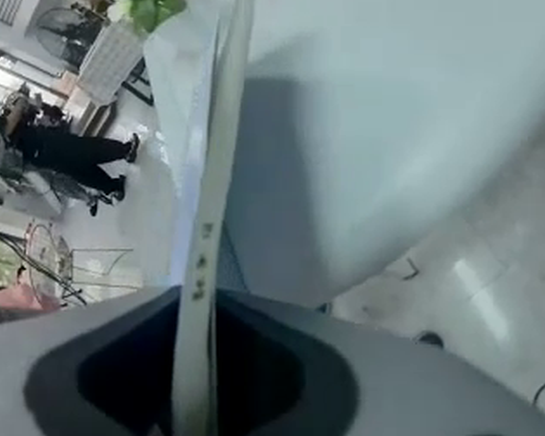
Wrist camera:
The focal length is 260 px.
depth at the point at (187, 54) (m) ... 0.32
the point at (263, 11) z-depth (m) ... 0.23
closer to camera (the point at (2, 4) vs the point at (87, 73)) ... point at (87, 73)
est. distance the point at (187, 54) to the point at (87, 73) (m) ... 2.00
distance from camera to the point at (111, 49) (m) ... 1.48
